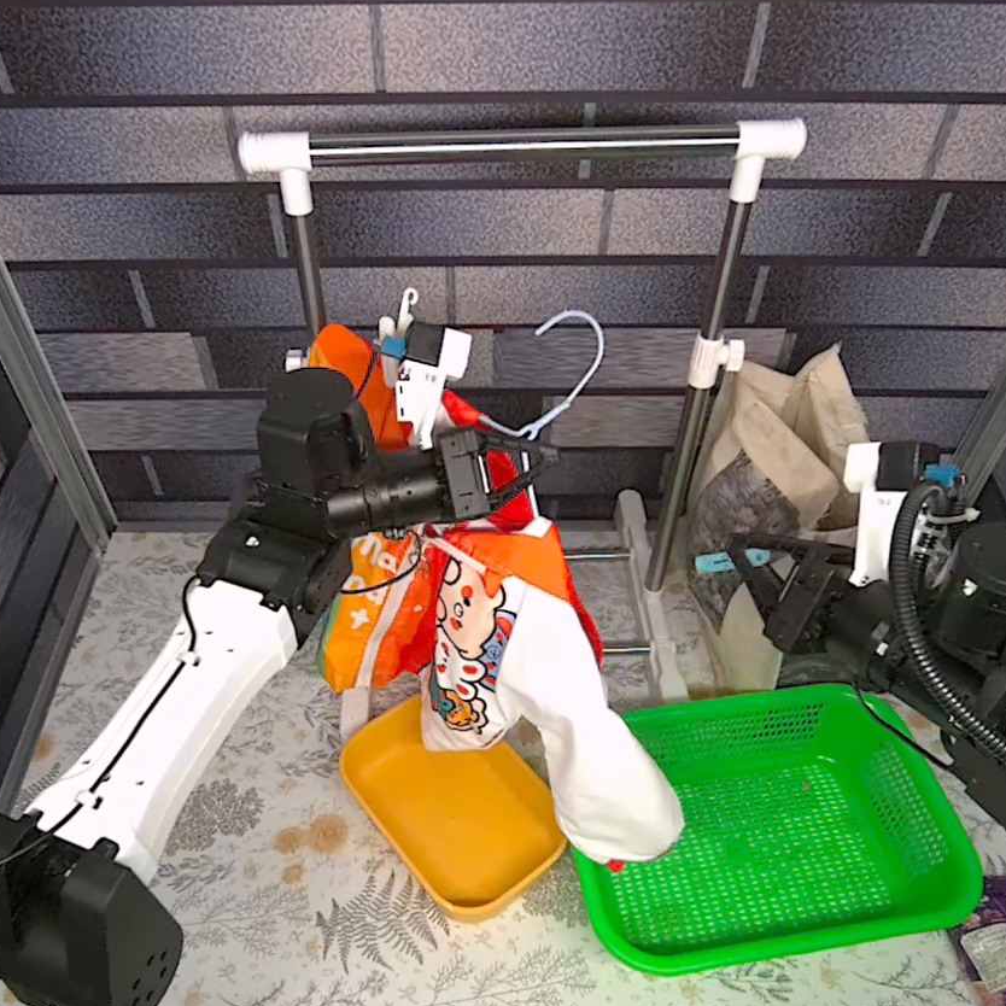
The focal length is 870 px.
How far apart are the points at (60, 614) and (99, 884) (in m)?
0.85
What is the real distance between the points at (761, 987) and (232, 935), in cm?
52.2
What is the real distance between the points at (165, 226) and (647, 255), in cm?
52.6
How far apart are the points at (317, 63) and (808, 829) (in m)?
0.92
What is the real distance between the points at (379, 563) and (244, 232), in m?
0.43
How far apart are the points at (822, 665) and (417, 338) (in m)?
0.61
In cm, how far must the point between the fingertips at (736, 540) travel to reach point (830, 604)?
10.4
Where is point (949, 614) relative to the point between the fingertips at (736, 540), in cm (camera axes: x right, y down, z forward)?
6.7, 5.2, -16.6
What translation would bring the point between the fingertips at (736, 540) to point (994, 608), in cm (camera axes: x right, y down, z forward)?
7.8, 4.9, -18.8
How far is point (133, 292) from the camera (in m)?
1.00
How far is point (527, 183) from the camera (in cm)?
91.6
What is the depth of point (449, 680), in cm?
80.1
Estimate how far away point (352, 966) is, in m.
0.85
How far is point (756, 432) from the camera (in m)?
0.98
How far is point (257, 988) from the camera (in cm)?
84.4
